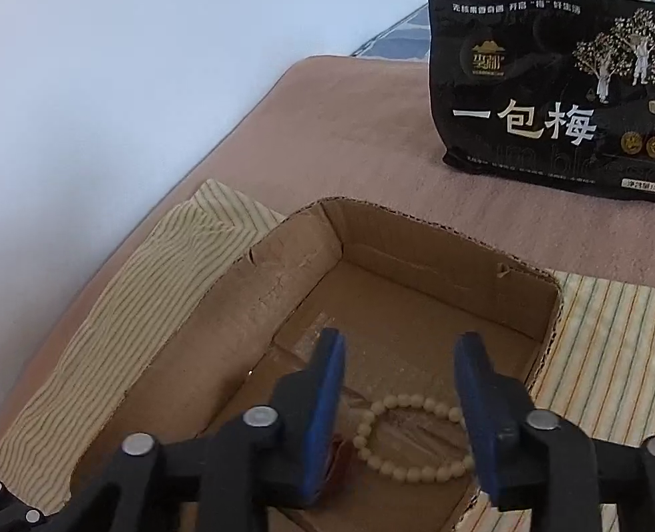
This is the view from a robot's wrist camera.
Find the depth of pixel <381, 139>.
38.8 cm.
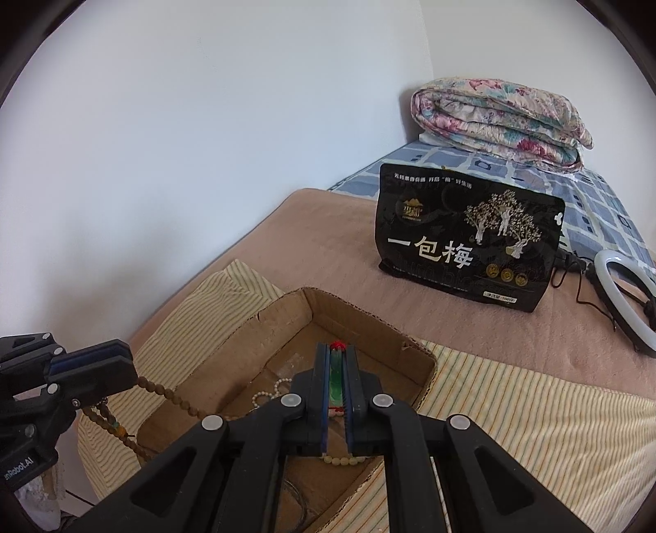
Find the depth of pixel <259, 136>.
44.1 cm.
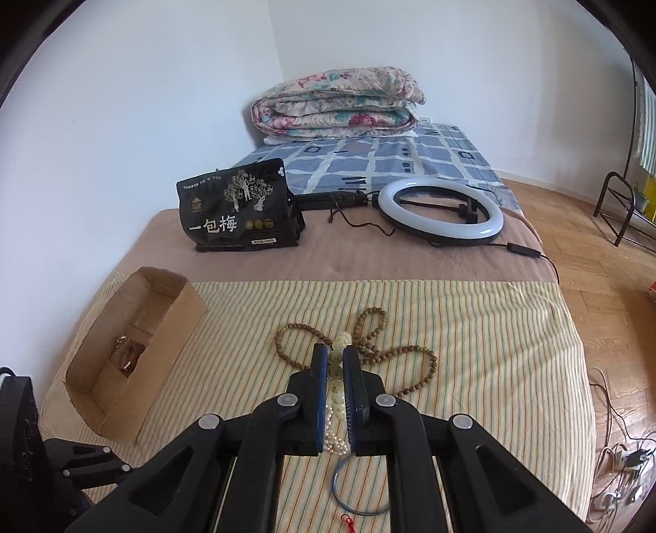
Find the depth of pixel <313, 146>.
91.7 cm.
